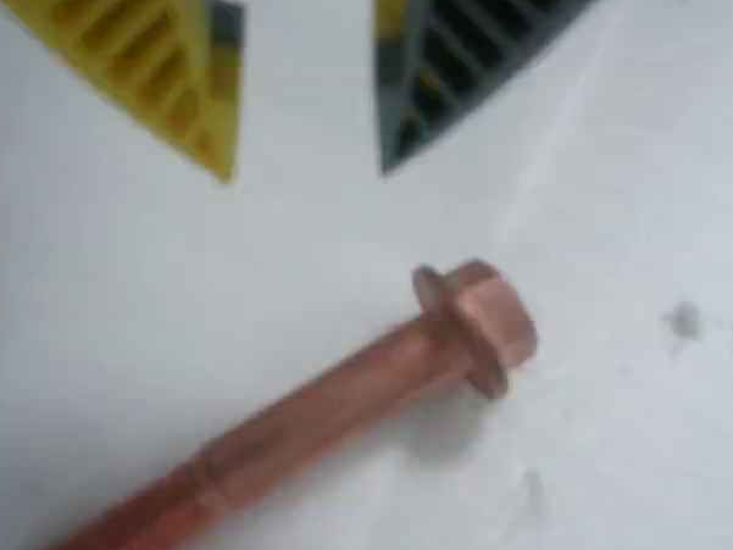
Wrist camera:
Measured from the camera, point column 437, row 549 is 21.3 centimetres away.
Point column 125, row 303 appears at a camera distance of 17.1 centimetres.
Depth comparison of point column 551, row 405 and point column 165, row 172: the farther is point column 551, row 405.
Judging by eye, point column 365, row 483 is 20.1 centimetres from the camera.
The direct distance between point column 551, row 405 and point column 365, row 483 works out to 7.1 centimetres.
The depth of point column 471, row 457 is 19.7 centimetres.
